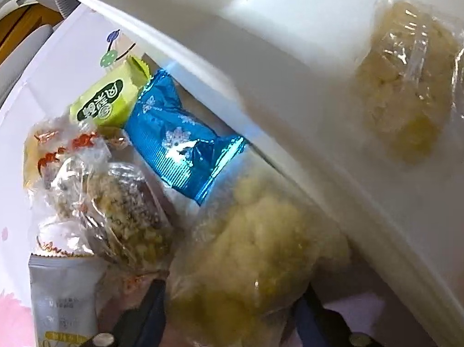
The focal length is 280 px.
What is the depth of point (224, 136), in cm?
12.0
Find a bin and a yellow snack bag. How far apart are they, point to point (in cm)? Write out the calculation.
Bin: at (275, 48), depth ≈ 14.1 cm
Yellow snack bag: at (252, 263), depth ≈ 9.8 cm
Offset in the image plane ≈ 11.5 cm
Depth offset = 14.1 − 9.8 = 4.3 cm
Total distance = √(offset in the image plane² + depth offset²) = √(11.5² + 4.3²) = 12.3 cm
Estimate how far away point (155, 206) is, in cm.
12.2
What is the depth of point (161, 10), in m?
0.127
